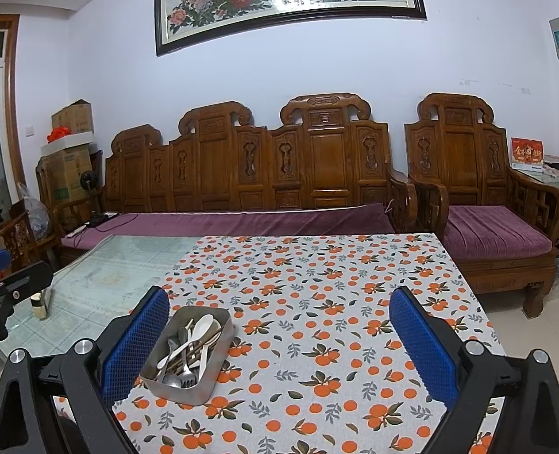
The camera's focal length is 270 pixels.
- Taking 0.7 metres as the threshold, is the rectangular metal tin seen at (210,386) beyond it from the camera?
- no
- Checking: how far is the orange-print tablecloth seen at (325,292) from my camera right now?
- 0.64 metres
- Distance of the spot at (382,188) from the lens?
- 1.44 metres
- Tell which is farther away: the spot at (71,221) or the spot at (472,75).
- the spot at (71,221)
- depth from camera for the spot at (64,104)
- 1.80 metres
- Checking: how far is the spot at (203,222) from my camera right now?
- 1.49 metres
